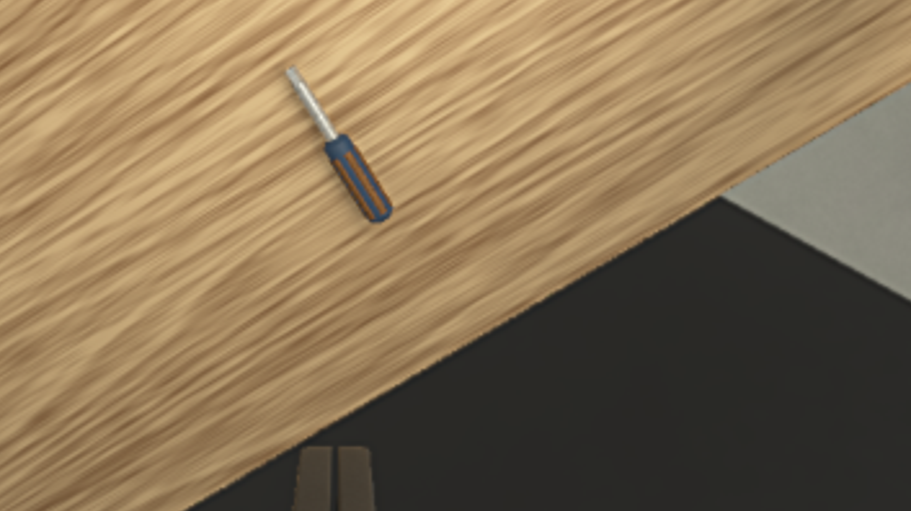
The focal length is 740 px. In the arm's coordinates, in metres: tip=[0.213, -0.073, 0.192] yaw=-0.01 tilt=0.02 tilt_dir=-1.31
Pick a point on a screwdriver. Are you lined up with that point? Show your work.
Screwdriver: at (344, 156)
Going straight down, the gripper lands at: (336, 147)
Error right in the image: about 0.004 m
Error up in the image: about -0.005 m
Image right, in the arm's axes = (cos(yaw), sin(yaw)) = (cos(-0.01), sin(-0.01)) = (1.000, -0.010)
Image up, in the arm's axes = (-sin(yaw), cos(yaw)) = (0.010, 1.000)
Move = error right * image right + error up * image up = 0.004 * (1.000, -0.010) + (-0.005) * (0.010, 1.000) = (0.004, -0.005) m
Goal = tip + move = (0.213, -0.073) + (0.004, -0.005) = (0.217, -0.078) m
Length of the move = sqrt(0.004^2 + (-0.005)^2) = 0.006 m
Lined up (within 0.02 m)? 0.006 < 0.02, so yes
